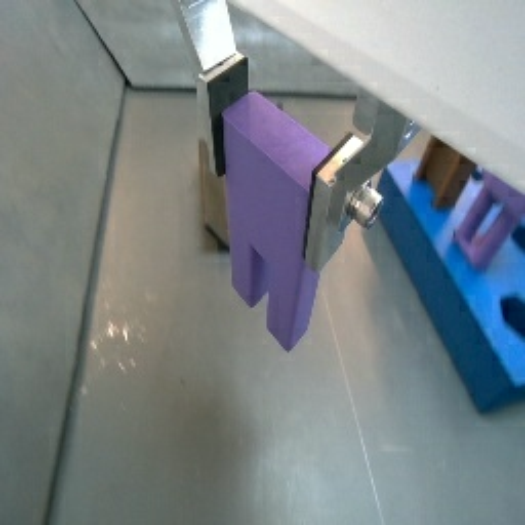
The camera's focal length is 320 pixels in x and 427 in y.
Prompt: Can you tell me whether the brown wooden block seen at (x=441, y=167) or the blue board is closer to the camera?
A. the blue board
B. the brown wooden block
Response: A

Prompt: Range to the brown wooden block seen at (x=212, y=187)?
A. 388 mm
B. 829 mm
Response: A

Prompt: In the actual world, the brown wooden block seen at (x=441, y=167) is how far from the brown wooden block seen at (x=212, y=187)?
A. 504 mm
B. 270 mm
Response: B

